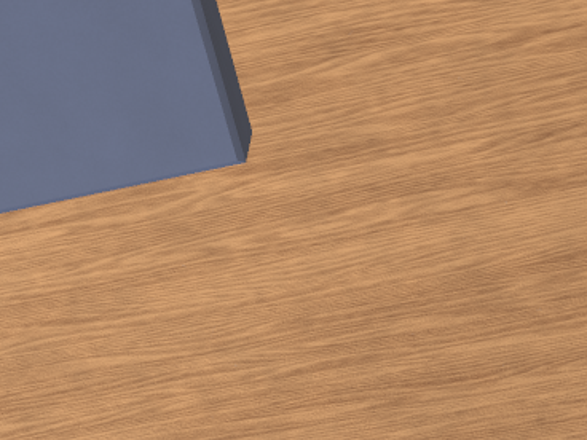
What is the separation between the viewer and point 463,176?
96.4 cm

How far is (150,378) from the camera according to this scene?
1.100 meters

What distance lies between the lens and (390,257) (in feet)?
3.321

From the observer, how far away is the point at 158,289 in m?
1.041

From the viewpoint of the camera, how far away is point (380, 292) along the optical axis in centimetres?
103.4

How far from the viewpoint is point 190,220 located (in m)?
0.999

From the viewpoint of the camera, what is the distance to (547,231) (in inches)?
39.03

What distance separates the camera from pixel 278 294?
103.9cm

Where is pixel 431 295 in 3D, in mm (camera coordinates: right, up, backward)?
(165, -91, -1034)

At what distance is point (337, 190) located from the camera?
0.976m
